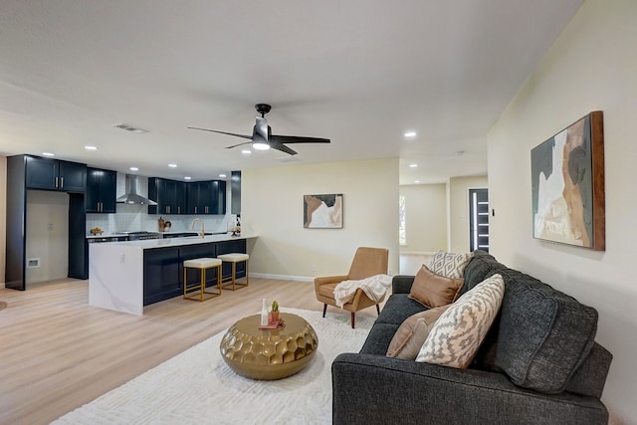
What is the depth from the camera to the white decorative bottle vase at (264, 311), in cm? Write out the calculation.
Edges: (265, 298), (264, 327)
Actual size parallel to the image plane ≈ 24.5 cm
Apparent size = √((265 - 264)² + (327 - 298)²) = 29 px
Focal length ≈ 300 px
Depth = focal length · actual size / apparent size = 300 · 24.5 / 29 = 253.4 cm
